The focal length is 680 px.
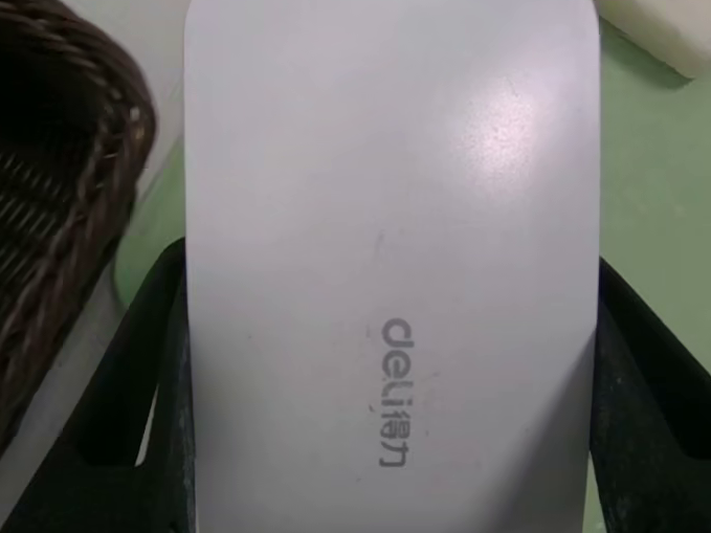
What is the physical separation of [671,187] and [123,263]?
0.24 meters

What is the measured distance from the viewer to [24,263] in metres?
0.30

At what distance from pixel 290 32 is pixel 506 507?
0.08 m

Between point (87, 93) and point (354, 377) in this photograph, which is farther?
point (87, 93)

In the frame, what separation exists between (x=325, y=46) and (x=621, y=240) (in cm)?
22.5

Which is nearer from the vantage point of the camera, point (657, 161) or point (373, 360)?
point (373, 360)

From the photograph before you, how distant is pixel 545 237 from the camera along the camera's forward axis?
107mm

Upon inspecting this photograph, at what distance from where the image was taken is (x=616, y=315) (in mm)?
109

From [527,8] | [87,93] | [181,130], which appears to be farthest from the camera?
[181,130]

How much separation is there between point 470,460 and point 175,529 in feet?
0.16

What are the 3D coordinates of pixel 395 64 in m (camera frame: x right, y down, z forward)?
(0.006, -0.031, 0.105)

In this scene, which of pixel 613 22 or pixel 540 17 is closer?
pixel 540 17

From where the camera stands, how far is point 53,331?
215 mm

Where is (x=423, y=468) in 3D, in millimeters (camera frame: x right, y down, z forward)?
(11, 33, 110)

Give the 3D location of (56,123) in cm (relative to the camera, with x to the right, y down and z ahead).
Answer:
(-13.7, -6.6, 30.5)

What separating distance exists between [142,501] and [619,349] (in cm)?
7.0

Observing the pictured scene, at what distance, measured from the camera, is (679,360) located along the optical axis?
0.10m

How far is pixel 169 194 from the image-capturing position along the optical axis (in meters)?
0.31

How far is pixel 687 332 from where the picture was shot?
0.29m

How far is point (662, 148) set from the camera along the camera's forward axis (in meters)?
0.30

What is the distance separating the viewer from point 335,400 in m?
0.11

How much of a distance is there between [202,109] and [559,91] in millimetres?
56

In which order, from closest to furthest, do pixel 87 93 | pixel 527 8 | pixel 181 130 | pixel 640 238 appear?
pixel 527 8, pixel 87 93, pixel 640 238, pixel 181 130
